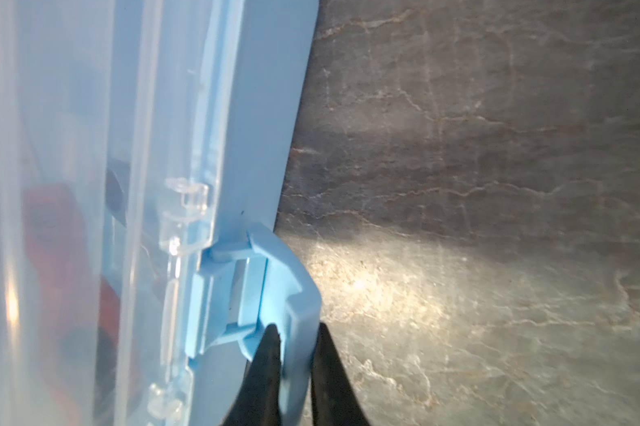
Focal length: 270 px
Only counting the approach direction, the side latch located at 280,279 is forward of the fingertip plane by 0.6 cm.
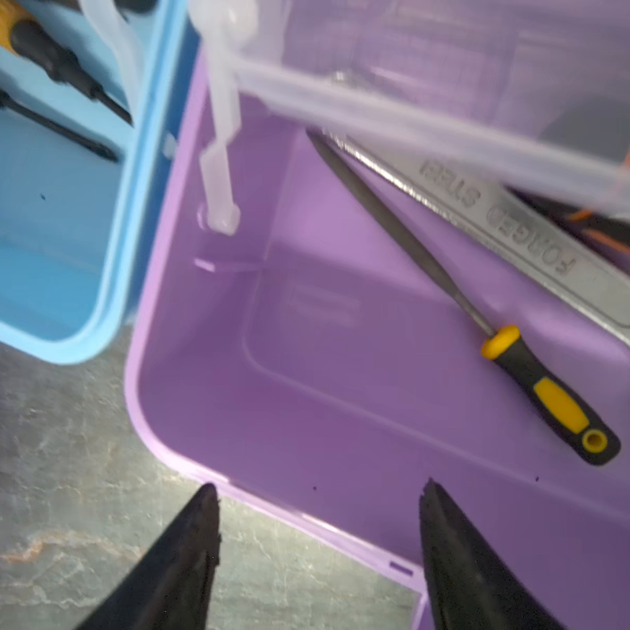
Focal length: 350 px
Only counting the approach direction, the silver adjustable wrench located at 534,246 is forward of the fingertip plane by 7.8 cm.
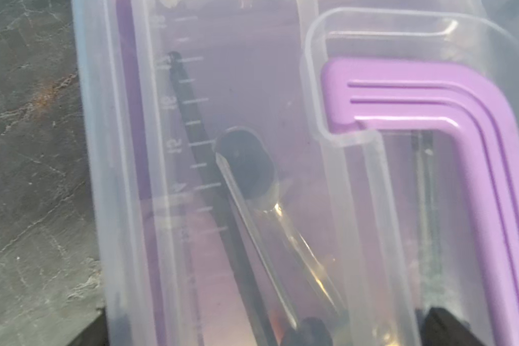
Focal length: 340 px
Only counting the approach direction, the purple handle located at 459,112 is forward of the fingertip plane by 2.8 cm.
